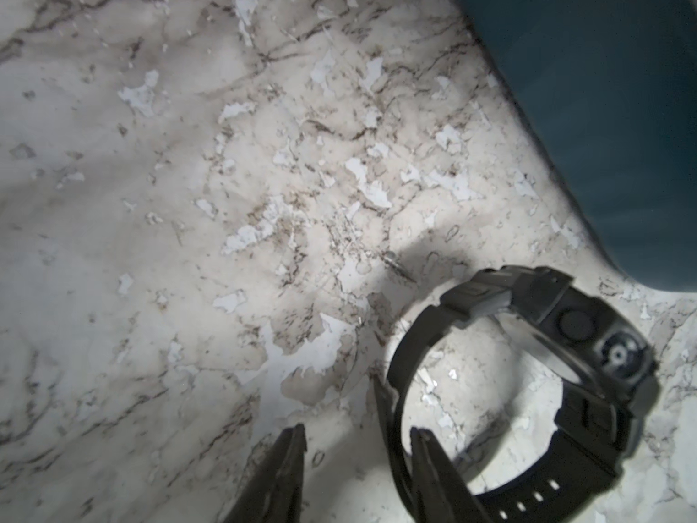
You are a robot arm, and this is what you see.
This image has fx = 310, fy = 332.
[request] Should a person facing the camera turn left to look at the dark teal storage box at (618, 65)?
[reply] Yes.
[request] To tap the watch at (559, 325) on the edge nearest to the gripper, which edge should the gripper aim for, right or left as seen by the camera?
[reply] Left.
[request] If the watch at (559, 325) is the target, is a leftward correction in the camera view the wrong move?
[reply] Yes.
